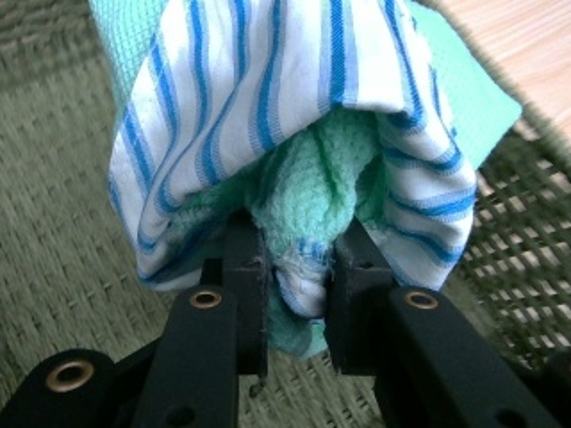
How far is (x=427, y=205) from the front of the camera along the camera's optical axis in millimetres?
88

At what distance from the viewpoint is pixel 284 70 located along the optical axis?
2.75 inches

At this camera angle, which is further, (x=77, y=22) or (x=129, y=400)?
(x=77, y=22)

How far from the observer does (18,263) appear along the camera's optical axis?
219 millimetres

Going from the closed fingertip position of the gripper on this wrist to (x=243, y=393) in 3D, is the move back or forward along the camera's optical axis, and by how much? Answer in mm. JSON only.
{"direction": "forward", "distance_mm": 101}

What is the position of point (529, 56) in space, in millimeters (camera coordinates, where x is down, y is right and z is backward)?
(-128, 197, -329)

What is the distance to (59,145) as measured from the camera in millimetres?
247

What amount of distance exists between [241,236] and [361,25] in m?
0.05

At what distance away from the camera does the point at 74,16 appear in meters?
0.27

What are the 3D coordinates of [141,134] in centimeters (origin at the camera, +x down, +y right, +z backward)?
(-1.8, -3.3, -8.7)

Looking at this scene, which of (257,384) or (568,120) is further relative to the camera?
(568,120)

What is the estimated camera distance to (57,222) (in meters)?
0.23

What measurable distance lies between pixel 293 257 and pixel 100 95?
23.9 cm

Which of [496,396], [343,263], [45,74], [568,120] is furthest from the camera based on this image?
[568,120]

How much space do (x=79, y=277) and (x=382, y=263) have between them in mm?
203

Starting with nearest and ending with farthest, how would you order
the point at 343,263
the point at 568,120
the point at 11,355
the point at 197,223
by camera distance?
the point at 343,263
the point at 197,223
the point at 11,355
the point at 568,120

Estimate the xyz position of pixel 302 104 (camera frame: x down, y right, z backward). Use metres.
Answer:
(-0.019, 0.003, -0.069)

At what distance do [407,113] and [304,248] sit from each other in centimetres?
3.5

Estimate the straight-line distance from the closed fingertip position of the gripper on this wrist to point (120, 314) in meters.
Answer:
0.15

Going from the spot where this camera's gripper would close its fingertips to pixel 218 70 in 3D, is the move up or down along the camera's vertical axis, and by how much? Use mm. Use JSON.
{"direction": "up", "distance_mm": 39}

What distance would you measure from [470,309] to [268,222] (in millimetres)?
206

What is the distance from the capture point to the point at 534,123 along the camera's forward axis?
15.9 centimetres

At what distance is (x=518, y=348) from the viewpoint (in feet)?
0.79

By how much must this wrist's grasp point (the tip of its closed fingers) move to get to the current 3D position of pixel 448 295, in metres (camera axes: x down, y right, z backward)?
(0.043, 0.101, -0.137)

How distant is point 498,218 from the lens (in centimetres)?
20.4

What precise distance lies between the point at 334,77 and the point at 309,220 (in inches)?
1.26

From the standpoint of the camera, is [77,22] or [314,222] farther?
[77,22]
